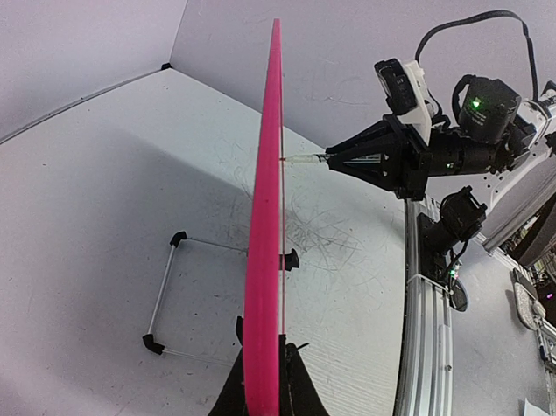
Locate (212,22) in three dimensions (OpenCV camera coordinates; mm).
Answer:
(-162, -463, 632)

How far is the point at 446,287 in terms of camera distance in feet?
1.686

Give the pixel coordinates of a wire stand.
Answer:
[162,291]

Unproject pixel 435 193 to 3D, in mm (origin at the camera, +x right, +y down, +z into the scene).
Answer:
(419, -37, 718)

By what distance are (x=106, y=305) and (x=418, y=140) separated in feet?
1.234

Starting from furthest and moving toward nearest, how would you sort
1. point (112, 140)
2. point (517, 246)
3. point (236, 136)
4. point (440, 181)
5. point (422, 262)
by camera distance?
point (517, 246)
point (440, 181)
point (236, 136)
point (422, 262)
point (112, 140)

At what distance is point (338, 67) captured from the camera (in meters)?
0.616

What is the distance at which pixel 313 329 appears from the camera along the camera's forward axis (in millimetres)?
363

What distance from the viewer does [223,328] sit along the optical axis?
31.8 cm

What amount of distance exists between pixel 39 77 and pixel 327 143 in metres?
0.652

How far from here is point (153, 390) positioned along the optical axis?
0.239m

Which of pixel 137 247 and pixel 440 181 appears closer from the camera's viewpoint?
pixel 137 247

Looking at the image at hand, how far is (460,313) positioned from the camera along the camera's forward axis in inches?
19.43

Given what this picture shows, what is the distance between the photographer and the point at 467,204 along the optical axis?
1.587 ft

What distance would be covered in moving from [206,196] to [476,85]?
392 millimetres

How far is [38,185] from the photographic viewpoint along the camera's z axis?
32.5 centimetres

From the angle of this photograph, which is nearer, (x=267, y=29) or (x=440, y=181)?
(x=267, y=29)

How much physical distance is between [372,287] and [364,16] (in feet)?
1.793
